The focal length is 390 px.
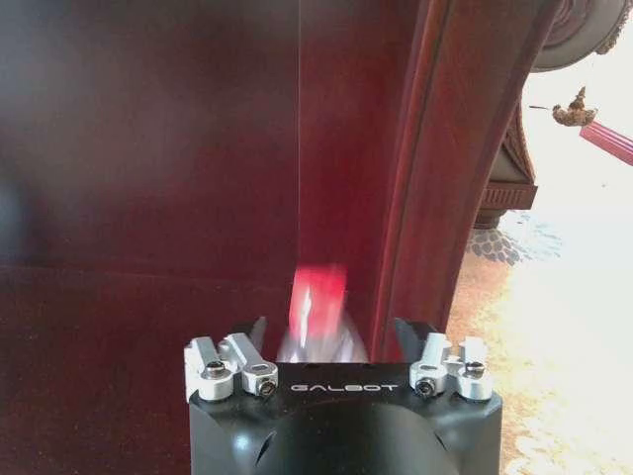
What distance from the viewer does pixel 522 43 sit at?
0.758 feet

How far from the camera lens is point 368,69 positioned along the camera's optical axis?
0.583m

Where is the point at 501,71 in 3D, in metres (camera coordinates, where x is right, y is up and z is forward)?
(0.118, 0.105, 0.240)

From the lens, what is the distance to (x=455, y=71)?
24.0cm

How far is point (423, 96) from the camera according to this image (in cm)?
25.1

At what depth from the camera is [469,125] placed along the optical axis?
260 millimetres

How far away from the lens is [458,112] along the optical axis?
0.840ft

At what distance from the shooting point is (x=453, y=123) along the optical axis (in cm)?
26.1

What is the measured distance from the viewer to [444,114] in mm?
258

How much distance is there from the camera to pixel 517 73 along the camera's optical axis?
9.56 inches

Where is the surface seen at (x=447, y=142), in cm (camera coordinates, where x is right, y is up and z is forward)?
(9.4, 6.7, 27.1)

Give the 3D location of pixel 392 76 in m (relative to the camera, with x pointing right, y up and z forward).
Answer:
(0.120, 0.246, 0.585)
